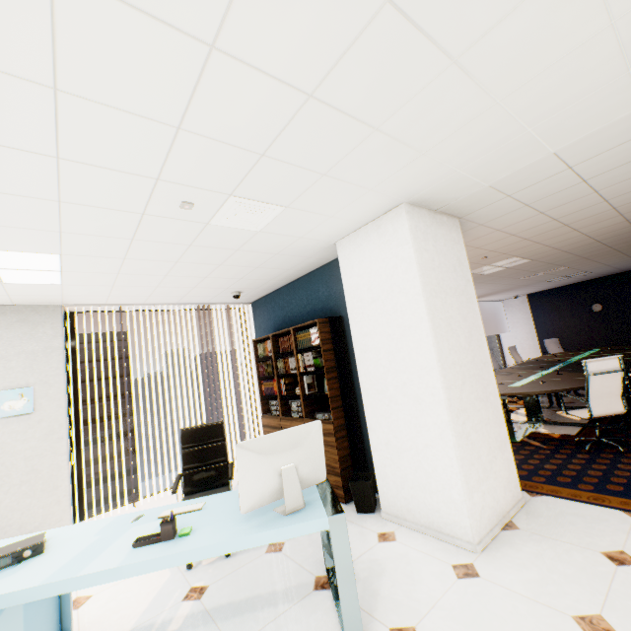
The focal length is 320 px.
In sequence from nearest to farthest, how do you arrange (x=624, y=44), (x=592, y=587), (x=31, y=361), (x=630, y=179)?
(x=624, y=44)
(x=592, y=587)
(x=630, y=179)
(x=31, y=361)

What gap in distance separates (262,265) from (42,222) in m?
2.21

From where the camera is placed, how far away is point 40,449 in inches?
157

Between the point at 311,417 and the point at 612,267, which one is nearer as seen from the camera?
the point at 311,417

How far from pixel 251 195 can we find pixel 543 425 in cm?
603

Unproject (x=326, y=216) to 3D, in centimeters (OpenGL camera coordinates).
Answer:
(11, 93, -296)

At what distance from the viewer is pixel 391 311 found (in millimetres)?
3088

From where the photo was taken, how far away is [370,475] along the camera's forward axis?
3.62 metres

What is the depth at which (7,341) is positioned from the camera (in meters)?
4.00

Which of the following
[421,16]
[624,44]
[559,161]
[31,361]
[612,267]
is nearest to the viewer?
[421,16]

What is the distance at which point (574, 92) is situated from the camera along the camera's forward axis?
6.07ft

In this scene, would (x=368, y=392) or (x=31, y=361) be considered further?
(x=31, y=361)

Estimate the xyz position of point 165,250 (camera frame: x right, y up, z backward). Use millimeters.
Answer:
(-1510, 648, -3168)

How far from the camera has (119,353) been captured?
53312mm

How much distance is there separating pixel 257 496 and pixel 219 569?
1.46m

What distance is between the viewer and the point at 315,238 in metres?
3.45

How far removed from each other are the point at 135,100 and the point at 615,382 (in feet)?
18.1

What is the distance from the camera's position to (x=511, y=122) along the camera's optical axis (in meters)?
2.04

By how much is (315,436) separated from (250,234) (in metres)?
1.96

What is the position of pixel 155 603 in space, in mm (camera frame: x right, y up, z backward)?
(-1273, -2291, -2506)

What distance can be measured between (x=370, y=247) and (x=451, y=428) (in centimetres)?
185

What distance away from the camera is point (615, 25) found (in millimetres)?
1462

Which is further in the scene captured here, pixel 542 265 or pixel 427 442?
pixel 542 265
